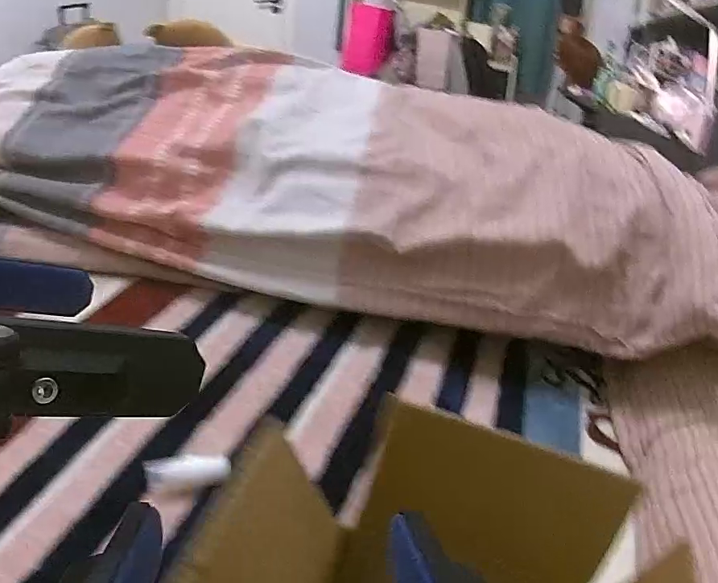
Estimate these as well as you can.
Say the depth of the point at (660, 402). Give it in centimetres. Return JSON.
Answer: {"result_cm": 44.2}
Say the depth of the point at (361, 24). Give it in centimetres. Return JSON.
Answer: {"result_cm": 234.6}
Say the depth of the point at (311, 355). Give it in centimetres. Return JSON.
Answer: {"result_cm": 50.3}
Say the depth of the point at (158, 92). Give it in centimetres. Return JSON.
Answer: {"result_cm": 62.5}
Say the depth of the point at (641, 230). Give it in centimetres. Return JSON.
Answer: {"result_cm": 44.8}
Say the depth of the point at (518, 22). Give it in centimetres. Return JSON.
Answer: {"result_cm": 229.1}
